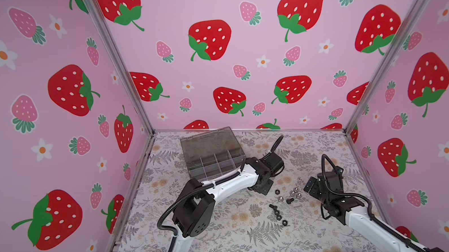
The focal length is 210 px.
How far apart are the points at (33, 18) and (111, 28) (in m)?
0.31
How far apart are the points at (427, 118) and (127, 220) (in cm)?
125.7
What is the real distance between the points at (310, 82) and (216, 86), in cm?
47.3
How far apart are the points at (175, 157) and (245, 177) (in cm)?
62.8
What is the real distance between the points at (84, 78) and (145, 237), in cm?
65.3
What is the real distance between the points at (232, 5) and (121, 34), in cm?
46.5
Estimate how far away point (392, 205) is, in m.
0.92
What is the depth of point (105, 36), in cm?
82.5
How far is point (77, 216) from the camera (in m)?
0.71
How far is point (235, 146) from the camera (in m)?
1.14
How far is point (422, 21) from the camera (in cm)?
78.4
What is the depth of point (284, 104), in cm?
113.6
